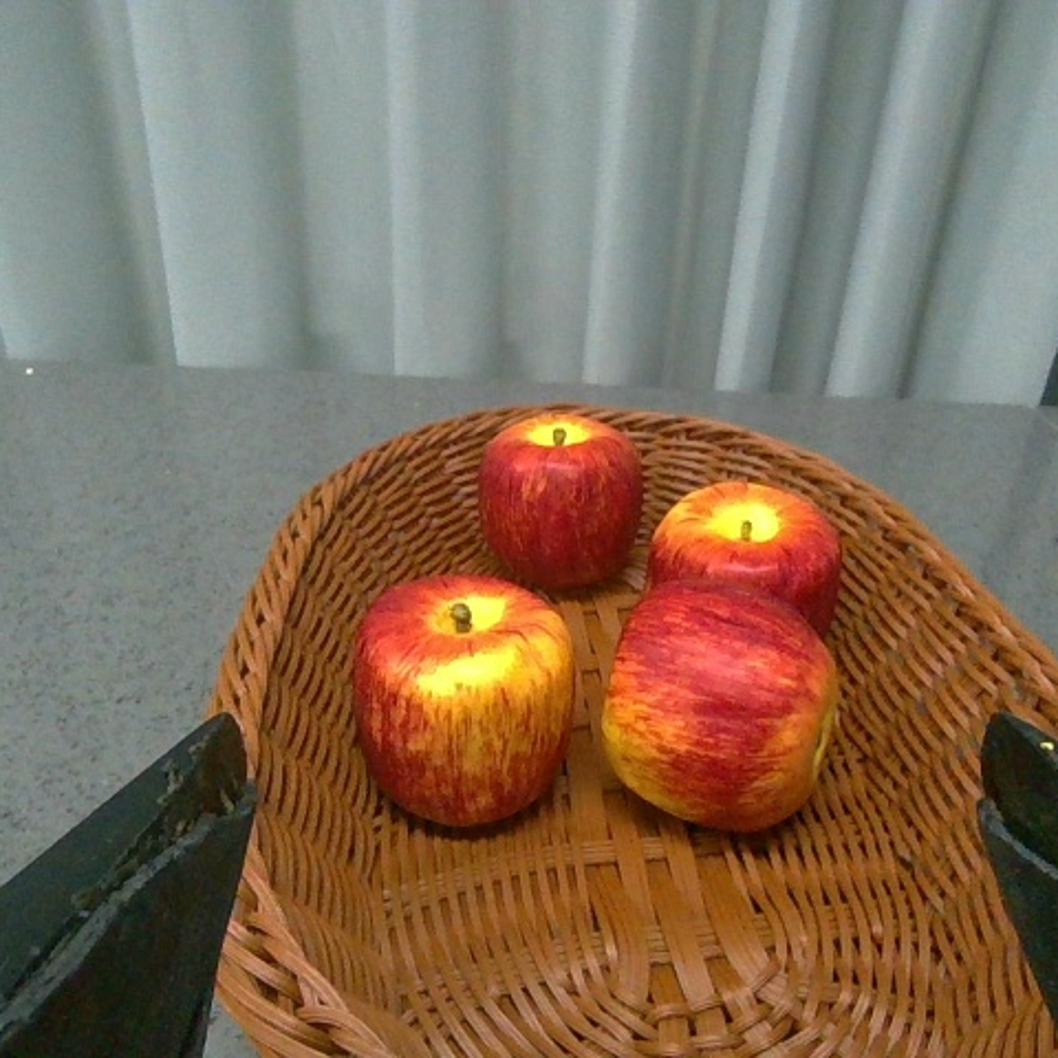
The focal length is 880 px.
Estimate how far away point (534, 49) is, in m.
0.583
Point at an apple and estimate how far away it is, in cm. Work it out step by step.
Pixel: (724, 684)
Edge pixels: (691, 821), (750, 586)
Span in pixels = √((750 − 691)² + (821 − 586)²) = 242 px
Actual span ≈ 7.0 cm
Depth = focal length × actual span / span in pixels = 880 × 7.0 / 242 = 25.5 cm
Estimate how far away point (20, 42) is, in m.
0.572
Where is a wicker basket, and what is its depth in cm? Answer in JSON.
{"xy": [587, 926], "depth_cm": 23.9}
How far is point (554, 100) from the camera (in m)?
0.594
